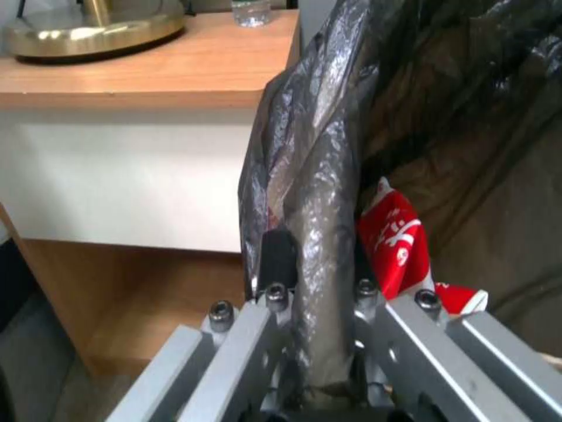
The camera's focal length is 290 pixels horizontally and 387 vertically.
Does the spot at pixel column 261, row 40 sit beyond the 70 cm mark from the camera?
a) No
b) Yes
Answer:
a
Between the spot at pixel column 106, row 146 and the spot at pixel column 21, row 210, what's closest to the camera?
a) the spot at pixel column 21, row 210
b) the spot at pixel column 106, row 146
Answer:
b
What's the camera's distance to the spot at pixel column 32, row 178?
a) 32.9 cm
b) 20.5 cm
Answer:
a
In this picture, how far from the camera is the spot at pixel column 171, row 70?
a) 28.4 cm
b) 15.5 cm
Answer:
a
